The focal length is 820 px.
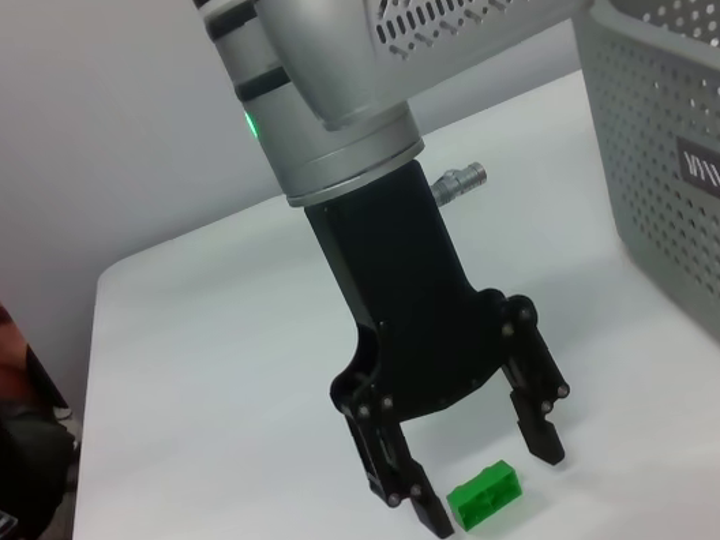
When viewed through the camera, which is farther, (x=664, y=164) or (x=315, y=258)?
(x=315, y=258)

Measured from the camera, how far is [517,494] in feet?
1.218

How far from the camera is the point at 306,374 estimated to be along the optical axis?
0.504 metres

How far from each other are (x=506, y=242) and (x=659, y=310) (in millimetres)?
133

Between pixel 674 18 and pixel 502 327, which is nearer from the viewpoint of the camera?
pixel 502 327

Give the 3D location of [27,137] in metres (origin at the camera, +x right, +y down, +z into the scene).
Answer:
(-0.277, -0.111, 0.695)

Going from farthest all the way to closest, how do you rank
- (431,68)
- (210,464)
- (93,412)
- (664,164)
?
(93,412)
(210,464)
(664,164)
(431,68)

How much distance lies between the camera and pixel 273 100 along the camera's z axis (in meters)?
0.284

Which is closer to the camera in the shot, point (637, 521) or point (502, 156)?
point (637, 521)

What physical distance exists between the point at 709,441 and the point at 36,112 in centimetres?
57.0

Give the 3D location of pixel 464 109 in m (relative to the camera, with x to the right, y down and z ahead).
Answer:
(0.099, -0.153, 0.793)

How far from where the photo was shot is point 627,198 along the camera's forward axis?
451 mm

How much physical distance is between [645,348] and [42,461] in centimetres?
108.1

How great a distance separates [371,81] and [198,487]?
0.877 ft

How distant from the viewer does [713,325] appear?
405 mm

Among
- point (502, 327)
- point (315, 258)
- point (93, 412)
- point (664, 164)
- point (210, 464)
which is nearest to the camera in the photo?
point (502, 327)

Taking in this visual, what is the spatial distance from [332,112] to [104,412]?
34.1 cm

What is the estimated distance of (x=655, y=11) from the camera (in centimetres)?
49.1

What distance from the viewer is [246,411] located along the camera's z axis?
1.609ft

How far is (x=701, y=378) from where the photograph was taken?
39.7cm

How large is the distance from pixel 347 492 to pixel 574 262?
0.209m

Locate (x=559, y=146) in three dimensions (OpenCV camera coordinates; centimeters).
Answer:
(15.7, -9.7, 65.5)

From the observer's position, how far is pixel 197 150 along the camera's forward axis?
0.738 meters
